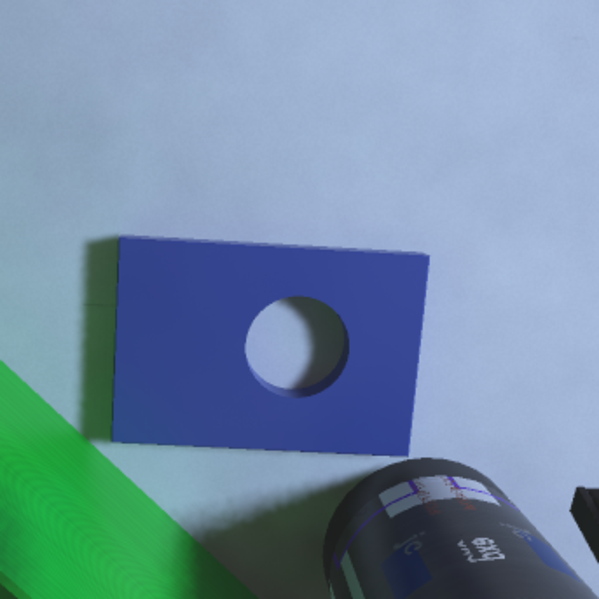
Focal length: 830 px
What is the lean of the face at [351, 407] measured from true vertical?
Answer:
around 90 degrees
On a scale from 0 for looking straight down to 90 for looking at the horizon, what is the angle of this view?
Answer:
around 12 degrees
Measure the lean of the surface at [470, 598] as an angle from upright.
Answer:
around 0 degrees
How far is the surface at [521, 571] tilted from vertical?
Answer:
around 0 degrees
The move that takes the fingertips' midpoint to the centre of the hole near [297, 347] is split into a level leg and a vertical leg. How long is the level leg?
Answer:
around 3 centimetres
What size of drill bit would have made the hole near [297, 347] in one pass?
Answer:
around 3 centimetres
